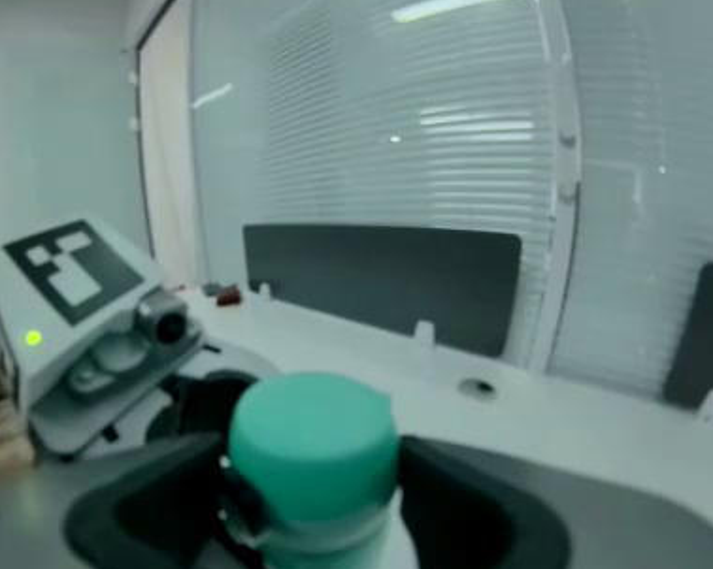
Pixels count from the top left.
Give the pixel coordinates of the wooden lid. There isn't a wooden lid in this view.
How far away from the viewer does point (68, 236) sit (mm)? The camera depth at point (68, 236) is 93 millimetres.
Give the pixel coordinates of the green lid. (312, 449)
